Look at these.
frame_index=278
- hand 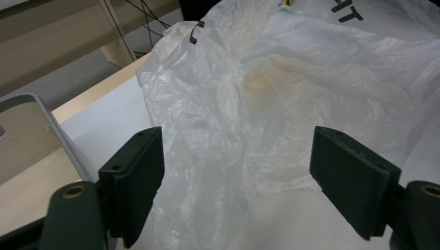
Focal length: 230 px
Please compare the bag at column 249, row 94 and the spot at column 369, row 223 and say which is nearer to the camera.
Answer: the spot at column 369, row 223
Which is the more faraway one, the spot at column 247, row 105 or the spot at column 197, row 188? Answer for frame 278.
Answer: the spot at column 247, row 105
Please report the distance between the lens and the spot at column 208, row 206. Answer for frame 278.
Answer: roughly 22.6cm
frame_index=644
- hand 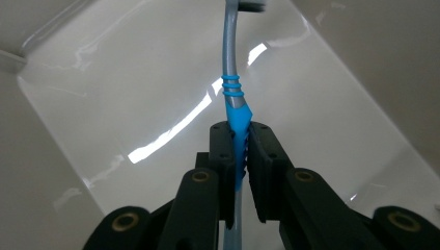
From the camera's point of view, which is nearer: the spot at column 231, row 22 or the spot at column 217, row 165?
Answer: the spot at column 217, row 165
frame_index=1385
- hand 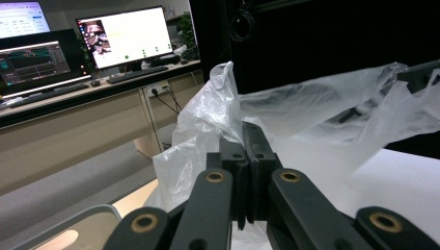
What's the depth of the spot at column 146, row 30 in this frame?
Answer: roughly 171.1cm
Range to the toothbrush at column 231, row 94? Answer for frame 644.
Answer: roughly 8.9cm
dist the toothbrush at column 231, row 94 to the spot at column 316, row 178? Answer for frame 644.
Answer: roughly 4.3cm
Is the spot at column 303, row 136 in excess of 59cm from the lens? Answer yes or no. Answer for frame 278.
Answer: no
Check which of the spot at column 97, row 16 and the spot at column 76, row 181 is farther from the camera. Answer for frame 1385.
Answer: the spot at column 76, row 181
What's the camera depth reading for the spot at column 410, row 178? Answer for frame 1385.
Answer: roughly 39.8cm
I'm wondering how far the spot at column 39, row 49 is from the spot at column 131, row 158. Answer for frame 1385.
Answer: roughly 109.9cm
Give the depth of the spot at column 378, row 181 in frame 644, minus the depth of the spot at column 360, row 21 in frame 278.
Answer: -28.1cm
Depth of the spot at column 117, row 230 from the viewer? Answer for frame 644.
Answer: roughly 5.2cm
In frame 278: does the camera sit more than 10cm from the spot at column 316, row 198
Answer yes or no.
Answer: yes
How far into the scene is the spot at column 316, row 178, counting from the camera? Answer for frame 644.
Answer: roughly 6.7cm
